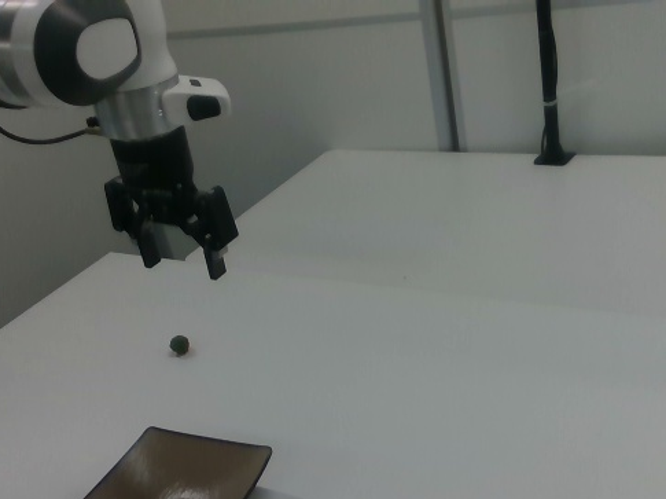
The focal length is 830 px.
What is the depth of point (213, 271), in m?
0.909
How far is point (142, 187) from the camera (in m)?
0.848
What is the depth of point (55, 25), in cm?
67.9
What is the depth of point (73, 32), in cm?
68.4
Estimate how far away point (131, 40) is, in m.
0.737
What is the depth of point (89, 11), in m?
0.698
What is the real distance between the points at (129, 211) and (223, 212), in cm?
13.7
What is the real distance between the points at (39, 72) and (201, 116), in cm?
17.7
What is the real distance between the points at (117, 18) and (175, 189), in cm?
19.2
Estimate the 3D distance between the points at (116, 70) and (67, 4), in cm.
6.3
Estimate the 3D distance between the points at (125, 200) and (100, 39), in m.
0.239
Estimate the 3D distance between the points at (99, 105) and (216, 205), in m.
0.146
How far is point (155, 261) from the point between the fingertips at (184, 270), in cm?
4.3
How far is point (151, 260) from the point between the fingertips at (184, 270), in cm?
4.4
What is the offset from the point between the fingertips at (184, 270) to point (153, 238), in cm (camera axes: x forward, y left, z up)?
0.8, 3.8, 3.7
